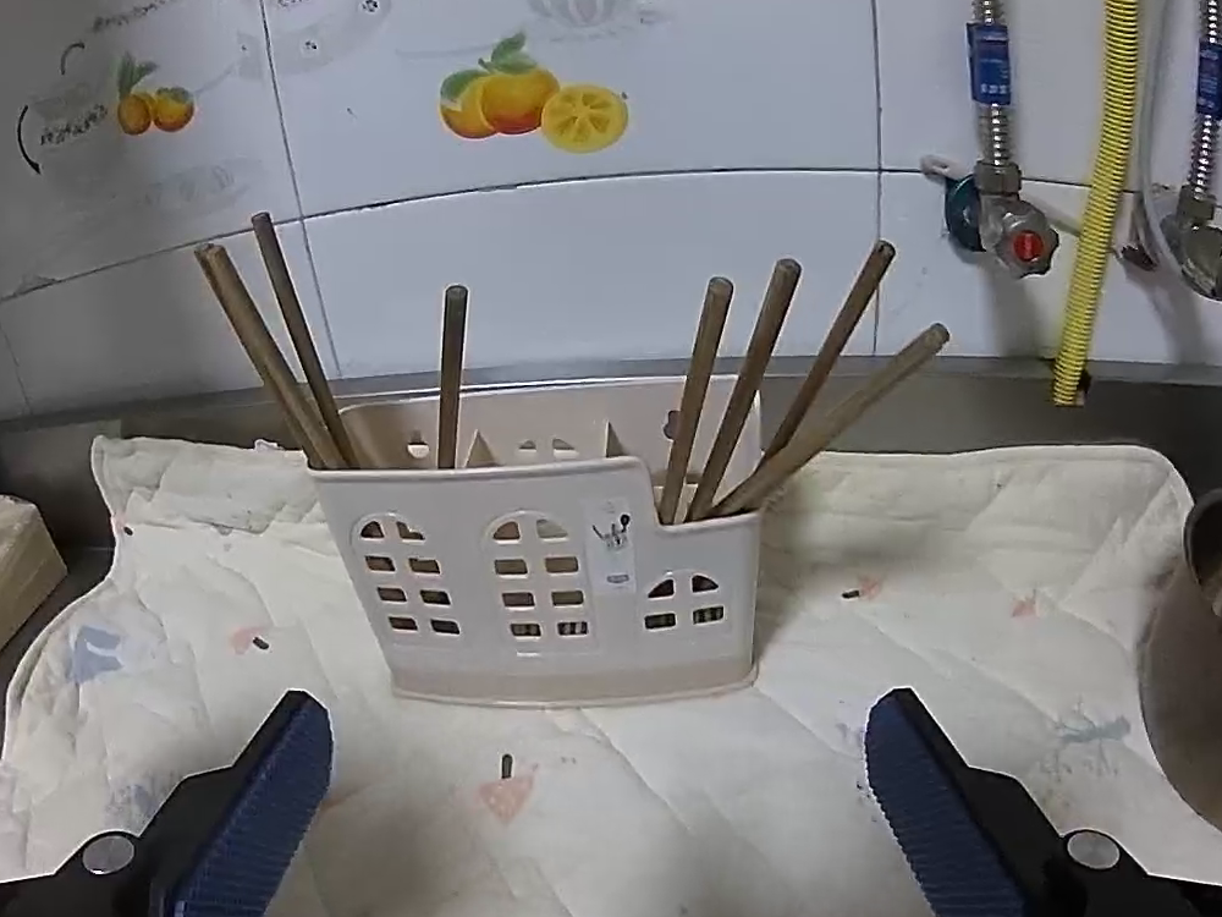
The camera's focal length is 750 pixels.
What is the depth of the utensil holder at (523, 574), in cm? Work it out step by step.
Physical size ≈ 18.7 cm
Edge pixels: (344, 562), (758, 530)
Size in the image = √((758 - 344)² + (562 - 530)²) = 415 px
Depth = focal length · physical size / size in the image = 750 · 18.7 / 415 = 33.8 cm
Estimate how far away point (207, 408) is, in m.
0.462
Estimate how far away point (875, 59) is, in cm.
31.8
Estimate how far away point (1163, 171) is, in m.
0.297
